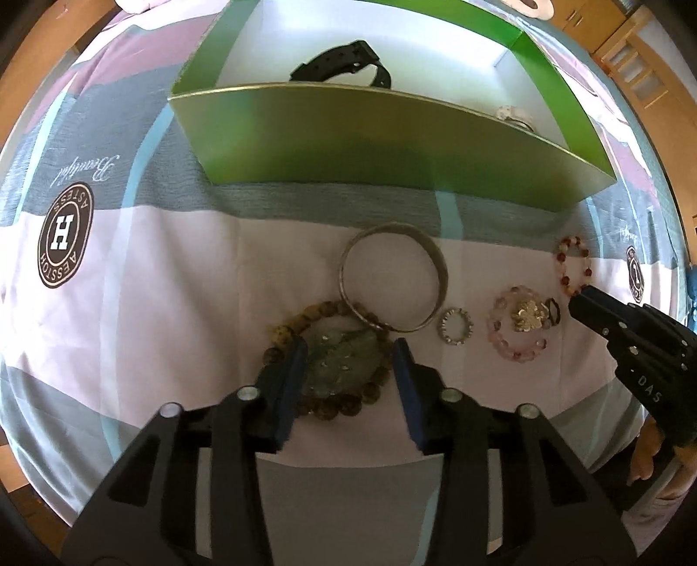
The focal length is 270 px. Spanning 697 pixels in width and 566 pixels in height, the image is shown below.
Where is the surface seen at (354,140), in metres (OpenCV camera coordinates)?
(0.003, -0.061, 0.110)

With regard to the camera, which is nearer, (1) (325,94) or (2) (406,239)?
(1) (325,94)

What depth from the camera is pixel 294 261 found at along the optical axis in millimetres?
137

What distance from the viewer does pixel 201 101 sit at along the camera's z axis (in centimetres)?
7.2

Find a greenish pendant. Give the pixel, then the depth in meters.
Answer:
(344,362), 0.127 meters

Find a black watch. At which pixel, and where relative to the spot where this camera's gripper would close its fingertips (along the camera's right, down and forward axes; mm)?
(344, 65), offset (-2, -135, -32)

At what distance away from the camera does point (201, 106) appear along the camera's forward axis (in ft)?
0.246

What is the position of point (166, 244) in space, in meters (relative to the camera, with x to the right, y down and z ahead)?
(-0.103, -0.019, 0.125)

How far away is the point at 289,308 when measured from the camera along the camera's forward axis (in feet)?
0.433

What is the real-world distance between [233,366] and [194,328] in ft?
0.094

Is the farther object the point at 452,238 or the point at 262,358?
the point at 452,238

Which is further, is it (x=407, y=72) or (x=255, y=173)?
(x=407, y=72)

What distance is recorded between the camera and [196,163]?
0.136m

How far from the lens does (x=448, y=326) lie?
14.5 centimetres

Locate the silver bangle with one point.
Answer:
(394, 279)

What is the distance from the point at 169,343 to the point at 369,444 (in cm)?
12.1

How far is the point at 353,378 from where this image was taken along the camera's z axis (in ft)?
0.416

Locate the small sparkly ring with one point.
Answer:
(455, 327)

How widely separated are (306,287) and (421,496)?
0.150 meters

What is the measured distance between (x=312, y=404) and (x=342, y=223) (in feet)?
0.317

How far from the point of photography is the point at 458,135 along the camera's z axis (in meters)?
0.103

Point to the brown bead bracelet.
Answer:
(283, 335)
